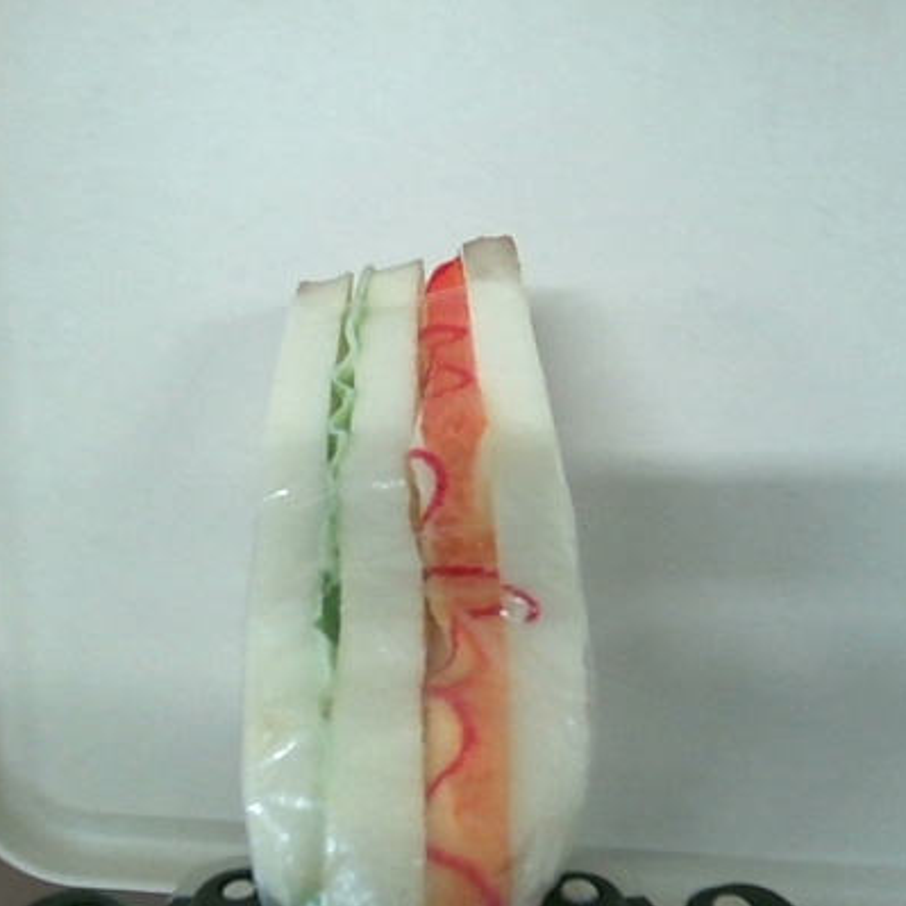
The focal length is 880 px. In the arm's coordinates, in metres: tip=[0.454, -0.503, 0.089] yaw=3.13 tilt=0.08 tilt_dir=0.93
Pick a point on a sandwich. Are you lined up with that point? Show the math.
Sandwich: pixel (416, 639)
Going straight down, the gripper lands at: (455, 654)
Offset right in the picture ≈ 0.004 m
Offset up in the picture ≈ 0.048 m
Picture right, in the arm's axes = (cos(yaw), sin(yaw)) = (cos(3.13), sin(3.13)) = (-1.000, 0.012)
Picture up, in the arm's axes = (-sin(yaw), cos(yaw)) = (-0.012, -1.000)
Move = offset right · picture right + offset up · picture up = 0.004 · (-1.000, 0.012) + 0.048 · (-0.012, -1.000) = (-0.005, -0.048) m
Goal = tip + move = (0.454, -0.503) + (-0.005, -0.048) = (0.449, -0.551) m
Distance to move = √((-0.005)² + (-0.048)²) = 0.048 m
Lined up (within 0.02 m)? 0.048 ≥ 0.02, so no
